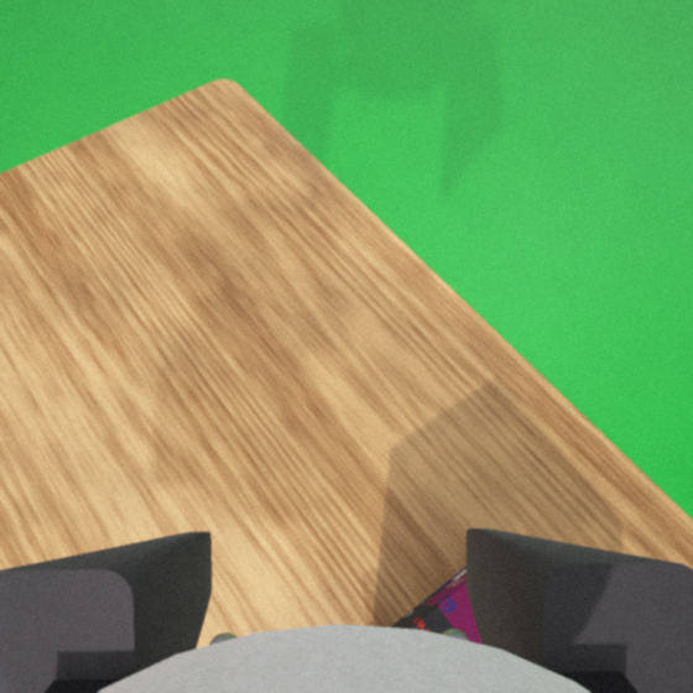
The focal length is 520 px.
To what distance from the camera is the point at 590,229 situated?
32.1 centimetres

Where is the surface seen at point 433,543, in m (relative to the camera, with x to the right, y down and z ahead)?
(0.039, 0.088, 0.231)

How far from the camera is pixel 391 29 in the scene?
404mm

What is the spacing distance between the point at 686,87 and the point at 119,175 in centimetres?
41.2

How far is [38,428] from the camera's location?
24.4 centimetres

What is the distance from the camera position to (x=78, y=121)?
338 mm

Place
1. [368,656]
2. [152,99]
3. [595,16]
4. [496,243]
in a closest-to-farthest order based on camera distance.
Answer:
[368,656] < [496,243] < [152,99] < [595,16]

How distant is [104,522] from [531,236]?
27.6 centimetres

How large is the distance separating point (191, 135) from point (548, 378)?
0.872 ft

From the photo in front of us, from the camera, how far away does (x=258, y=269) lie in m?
0.293

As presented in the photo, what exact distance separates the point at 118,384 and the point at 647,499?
26.1cm

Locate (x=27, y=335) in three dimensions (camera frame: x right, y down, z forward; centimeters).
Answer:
(-16.3, -0.5, 26.5)

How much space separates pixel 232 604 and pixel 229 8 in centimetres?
41.7

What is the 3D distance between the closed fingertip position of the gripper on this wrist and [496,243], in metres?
0.233

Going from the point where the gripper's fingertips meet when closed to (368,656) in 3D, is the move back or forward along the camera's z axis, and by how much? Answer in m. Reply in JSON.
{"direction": "back", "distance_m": 0.096}

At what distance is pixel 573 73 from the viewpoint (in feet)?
1.284

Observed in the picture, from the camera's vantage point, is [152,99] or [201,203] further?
[152,99]

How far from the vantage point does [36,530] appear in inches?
8.80

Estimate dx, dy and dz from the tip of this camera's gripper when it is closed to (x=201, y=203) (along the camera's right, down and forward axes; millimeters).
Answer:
(-85, -140, 179)

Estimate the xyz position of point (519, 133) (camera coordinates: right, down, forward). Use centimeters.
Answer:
(11.9, -14.7, 35.8)

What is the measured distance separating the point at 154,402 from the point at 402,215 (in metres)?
0.179

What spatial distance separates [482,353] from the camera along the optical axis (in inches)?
10.87

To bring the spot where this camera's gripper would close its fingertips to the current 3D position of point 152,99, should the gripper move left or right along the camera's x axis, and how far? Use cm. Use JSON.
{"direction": "left", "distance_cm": 12.9}

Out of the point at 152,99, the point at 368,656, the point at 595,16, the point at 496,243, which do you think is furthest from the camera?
the point at 595,16

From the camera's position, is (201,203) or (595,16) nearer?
(201,203)

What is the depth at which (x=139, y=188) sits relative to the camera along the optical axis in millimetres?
314
